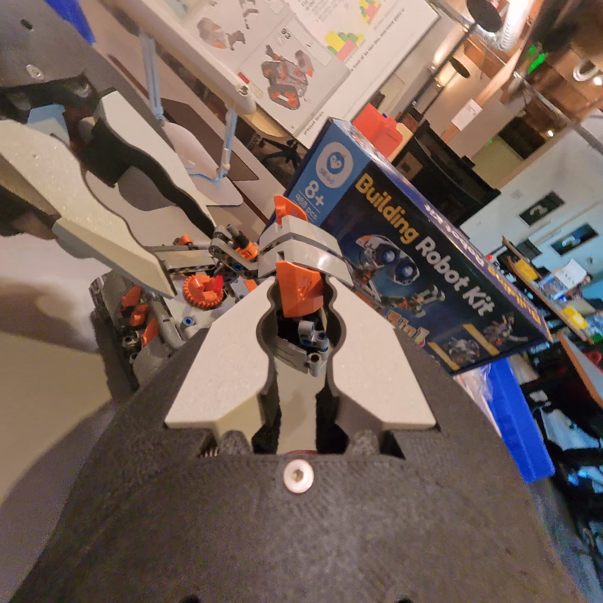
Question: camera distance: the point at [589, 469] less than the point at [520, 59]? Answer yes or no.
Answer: yes

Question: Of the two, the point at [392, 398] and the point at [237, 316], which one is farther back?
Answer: point at [237, 316]

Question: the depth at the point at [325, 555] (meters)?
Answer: 0.04

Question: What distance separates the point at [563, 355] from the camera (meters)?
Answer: 2.13

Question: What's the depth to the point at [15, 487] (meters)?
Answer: 0.16

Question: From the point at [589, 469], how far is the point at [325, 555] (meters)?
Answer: 4.02

